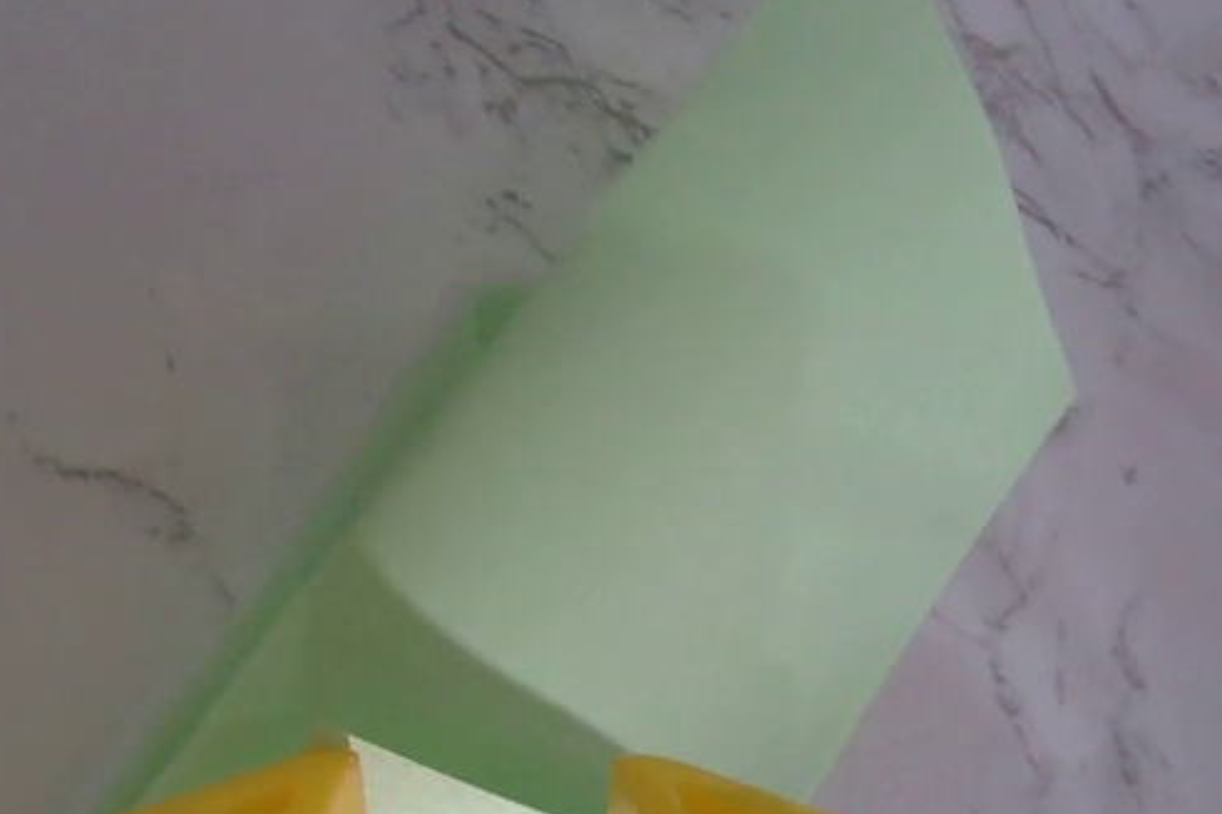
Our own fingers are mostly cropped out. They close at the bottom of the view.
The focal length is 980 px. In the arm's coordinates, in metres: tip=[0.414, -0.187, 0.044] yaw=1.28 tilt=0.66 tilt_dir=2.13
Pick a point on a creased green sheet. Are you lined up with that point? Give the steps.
Creased green sheet: pixel (661, 524)
Spot straight below the gripper: (395, 740)
Offset right in the image: about 0.031 m
Offset up in the image: about 0.026 m
Image right, in the arm's axes = (cos(yaw), sin(yaw)) = (cos(1.28), sin(1.28)) = (0.287, 0.958)
Image up, in the arm's axes = (-sin(yaw), cos(yaw)) = (-0.958, 0.287)
Move = offset right * image right + offset up * image up = 0.031 * (0.287, 0.958) + 0.026 * (-0.958, 0.287) = (-0.016, 0.037) m
Goal = tip + move = (0.414, -0.187) + (-0.016, 0.037) = (0.398, -0.150) m
Length of the move = sqrt((-0.016)^2 + 0.037^2) = 0.040 m
Lined up (within 0.02 m)? 0.040 >= 0.02, so no
